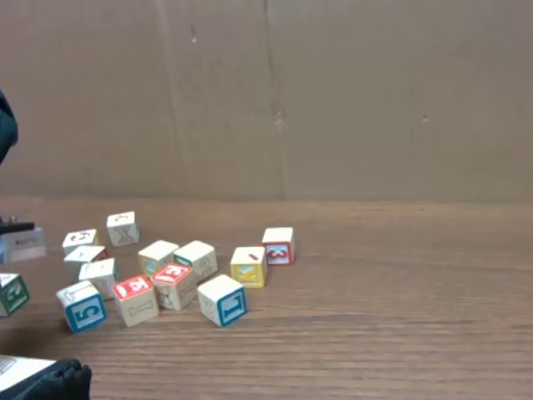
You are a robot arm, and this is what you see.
From the viewpoint of the camera, is the animal cube at [220, 292] to the right or left of the lettered cube at [80, 299]? Right.
Direction check: does moving the yellow-faced cube at [248, 256] to the lettered cube at [80, 299] mean going left or right in the image? Left.
Is a finger opening of 2 centimeters too small for the animal cube at [220, 292]? Yes.
